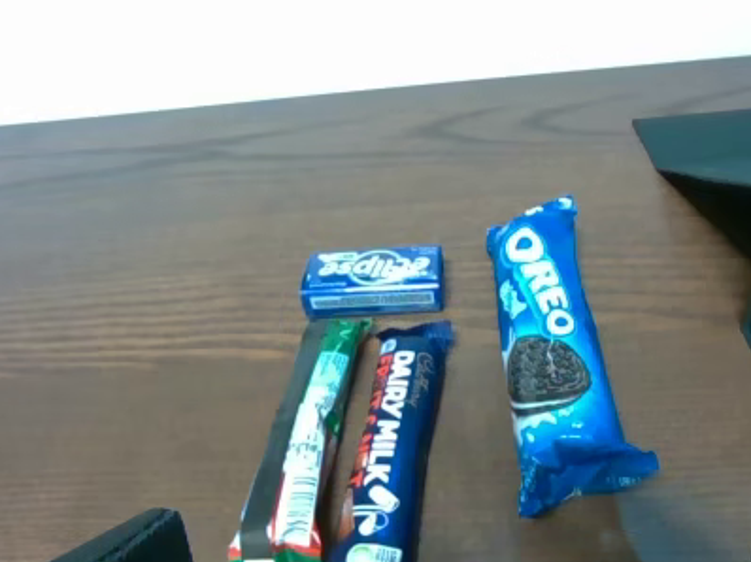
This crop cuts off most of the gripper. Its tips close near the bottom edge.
wrist-cam end effector alignment to the dark blue wrapper near x=374, y=553	33 millimeters left, 102 millimeters down
left/right shift for the Oreo packet near x=580, y=459	43 millimeters right
the Oreo packet near x=580, y=459 forward offset from fingertips along the tool axis	114 millimeters
